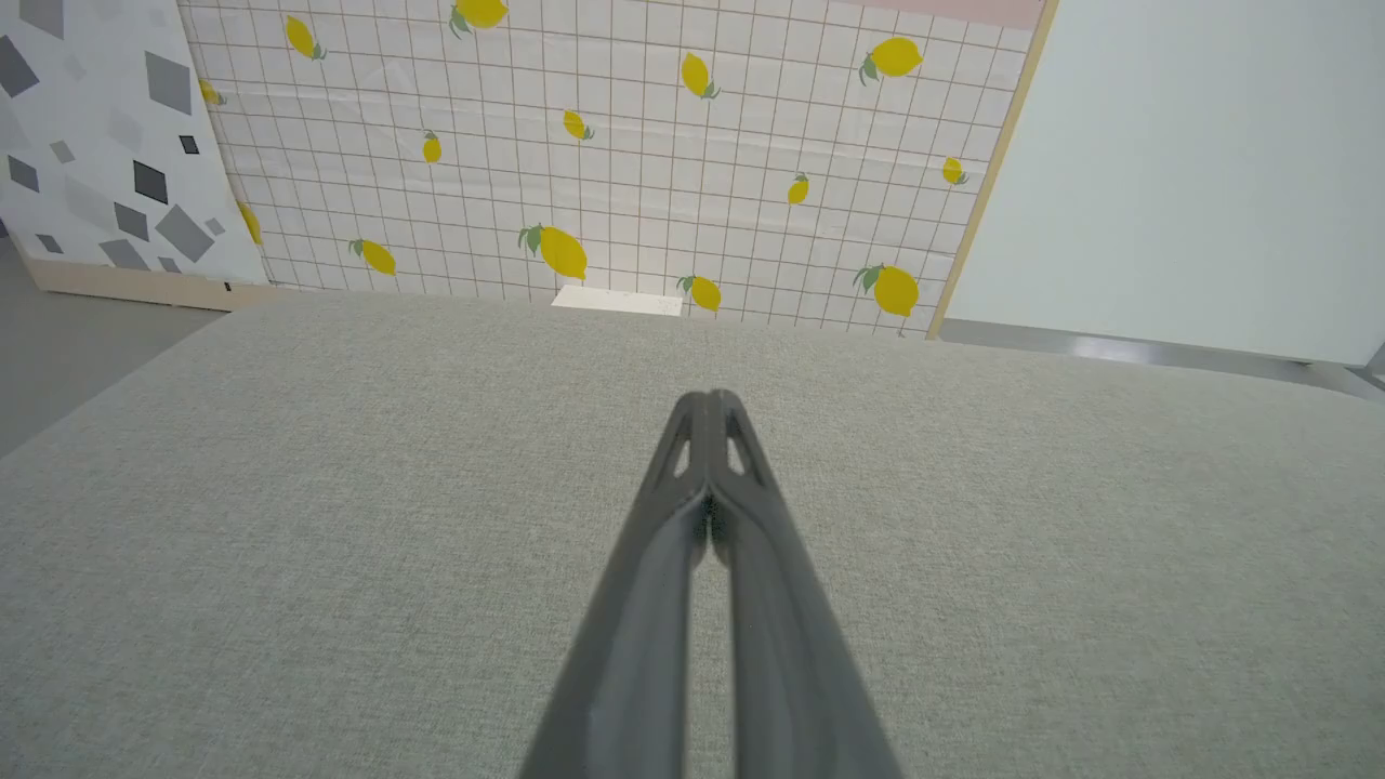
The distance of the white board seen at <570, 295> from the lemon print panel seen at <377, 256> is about 36.1 cm.
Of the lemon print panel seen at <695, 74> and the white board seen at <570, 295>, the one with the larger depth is the white board.
